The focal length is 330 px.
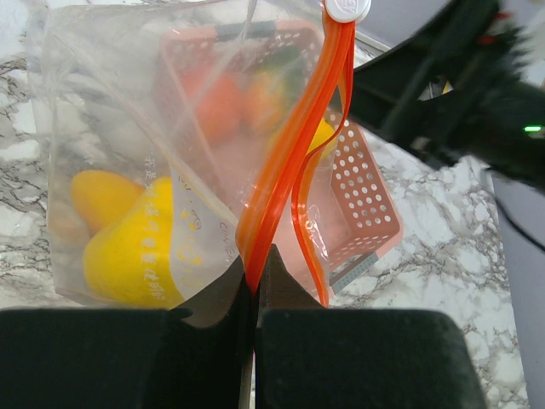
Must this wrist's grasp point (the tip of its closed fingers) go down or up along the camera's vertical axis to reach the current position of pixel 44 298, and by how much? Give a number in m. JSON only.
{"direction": "down", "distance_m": 0.058}

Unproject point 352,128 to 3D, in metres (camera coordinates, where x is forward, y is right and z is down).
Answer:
(0.405, 0.093, -0.098)

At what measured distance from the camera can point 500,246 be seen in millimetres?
721

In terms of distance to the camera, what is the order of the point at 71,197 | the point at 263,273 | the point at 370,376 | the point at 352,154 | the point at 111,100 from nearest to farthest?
the point at 370,376 → the point at 263,273 → the point at 71,197 → the point at 111,100 → the point at 352,154

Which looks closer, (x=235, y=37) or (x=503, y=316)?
(x=235, y=37)

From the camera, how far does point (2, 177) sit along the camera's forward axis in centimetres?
28.4

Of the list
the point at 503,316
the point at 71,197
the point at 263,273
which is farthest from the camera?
the point at 503,316

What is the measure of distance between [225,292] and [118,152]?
11.12 inches

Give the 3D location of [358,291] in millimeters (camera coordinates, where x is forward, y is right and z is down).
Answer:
(475, 117, 118)

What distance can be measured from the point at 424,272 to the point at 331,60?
530mm

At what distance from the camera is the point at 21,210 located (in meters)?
0.287

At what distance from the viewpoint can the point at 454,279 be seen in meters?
0.606

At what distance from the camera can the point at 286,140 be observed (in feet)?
0.359

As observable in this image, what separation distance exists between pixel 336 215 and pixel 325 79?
36.2cm

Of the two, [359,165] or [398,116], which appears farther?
[359,165]

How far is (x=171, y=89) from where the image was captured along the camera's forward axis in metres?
0.331

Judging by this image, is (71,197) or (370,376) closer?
(370,376)

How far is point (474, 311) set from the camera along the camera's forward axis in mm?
623

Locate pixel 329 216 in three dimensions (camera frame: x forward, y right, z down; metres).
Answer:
(0.461, 0.075, 0.010)

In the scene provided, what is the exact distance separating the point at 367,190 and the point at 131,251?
0.304m

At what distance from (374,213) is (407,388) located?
0.422 meters

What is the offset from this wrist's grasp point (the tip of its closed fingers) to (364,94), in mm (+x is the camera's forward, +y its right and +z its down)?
(85, 70, -99)

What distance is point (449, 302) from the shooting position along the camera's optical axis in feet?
1.917

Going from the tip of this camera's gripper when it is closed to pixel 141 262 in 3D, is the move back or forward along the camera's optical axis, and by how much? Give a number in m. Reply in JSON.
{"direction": "forward", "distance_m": 0.072}

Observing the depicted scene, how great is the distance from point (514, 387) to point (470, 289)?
0.716 ft

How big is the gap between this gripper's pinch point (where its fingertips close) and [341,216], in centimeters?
33.5

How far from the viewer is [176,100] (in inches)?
13.08
